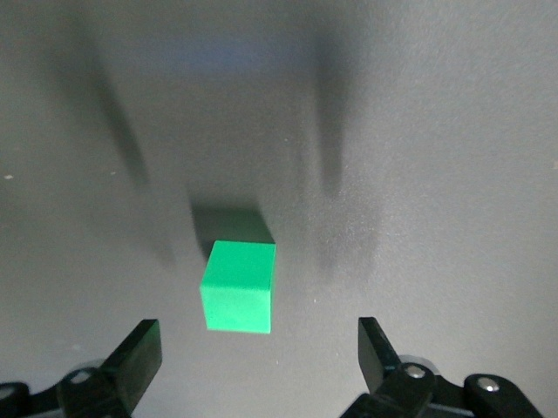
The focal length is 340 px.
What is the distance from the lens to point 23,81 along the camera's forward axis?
0.474 ft

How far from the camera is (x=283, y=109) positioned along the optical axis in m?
0.14

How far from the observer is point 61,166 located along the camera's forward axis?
0.552ft

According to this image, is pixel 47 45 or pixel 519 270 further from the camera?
pixel 519 270

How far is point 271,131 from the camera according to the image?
0.493 ft

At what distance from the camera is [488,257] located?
0.18m

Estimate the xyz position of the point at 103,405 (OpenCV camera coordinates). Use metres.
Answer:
(-0.045, 0.049, 0.085)

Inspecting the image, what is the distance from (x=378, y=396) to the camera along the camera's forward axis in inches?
3.43

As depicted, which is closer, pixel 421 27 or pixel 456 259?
pixel 421 27

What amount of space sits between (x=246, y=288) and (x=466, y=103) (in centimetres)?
12.6

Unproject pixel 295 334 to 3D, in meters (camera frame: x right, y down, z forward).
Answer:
(0.009, 0.085, 0.234)

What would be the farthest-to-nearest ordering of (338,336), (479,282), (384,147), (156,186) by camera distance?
(338,336) > (479,282) > (156,186) > (384,147)

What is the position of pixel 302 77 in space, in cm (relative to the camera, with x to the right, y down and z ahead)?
(0.8, -5.5, 13.6)

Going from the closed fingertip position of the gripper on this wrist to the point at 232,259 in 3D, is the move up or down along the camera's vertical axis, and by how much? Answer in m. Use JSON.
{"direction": "up", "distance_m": 0.037}

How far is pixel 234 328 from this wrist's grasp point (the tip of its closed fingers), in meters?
0.02

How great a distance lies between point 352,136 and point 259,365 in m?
0.19

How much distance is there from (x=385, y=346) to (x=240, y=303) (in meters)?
0.07

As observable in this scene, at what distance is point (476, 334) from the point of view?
8.71 inches

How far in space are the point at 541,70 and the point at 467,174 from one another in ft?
0.16

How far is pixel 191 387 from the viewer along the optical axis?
0.941 feet

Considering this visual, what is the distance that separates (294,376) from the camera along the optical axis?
10.46 inches

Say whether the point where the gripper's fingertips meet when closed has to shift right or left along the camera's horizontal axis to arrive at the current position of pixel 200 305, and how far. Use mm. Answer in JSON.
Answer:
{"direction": "left", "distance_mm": 44}

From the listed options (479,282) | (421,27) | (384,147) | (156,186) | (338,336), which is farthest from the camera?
(338,336)

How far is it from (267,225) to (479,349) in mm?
175

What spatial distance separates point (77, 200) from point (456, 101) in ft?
0.62

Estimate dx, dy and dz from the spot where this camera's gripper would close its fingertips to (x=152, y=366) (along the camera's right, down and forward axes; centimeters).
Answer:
(-4.4, 0.2, -2.3)
